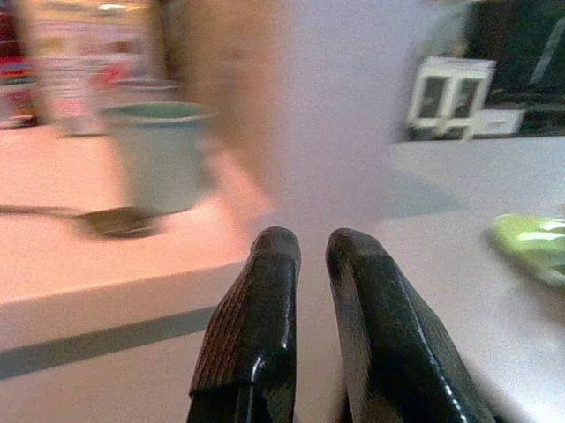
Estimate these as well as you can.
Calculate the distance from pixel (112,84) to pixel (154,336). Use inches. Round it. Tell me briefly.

I'd say 15 inches.

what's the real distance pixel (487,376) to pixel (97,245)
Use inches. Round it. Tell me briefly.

About 13 inches, straight-line.

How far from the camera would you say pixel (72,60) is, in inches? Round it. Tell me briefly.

That's 18 inches.

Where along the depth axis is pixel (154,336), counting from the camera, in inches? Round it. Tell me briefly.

Approximately 11 inches.

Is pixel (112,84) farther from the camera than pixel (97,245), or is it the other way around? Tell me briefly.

Pixel (112,84) is the farther one.

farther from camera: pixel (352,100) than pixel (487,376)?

no

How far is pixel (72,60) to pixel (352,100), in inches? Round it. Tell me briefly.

16 inches or so.

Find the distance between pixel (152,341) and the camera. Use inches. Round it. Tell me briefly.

11 inches or so.

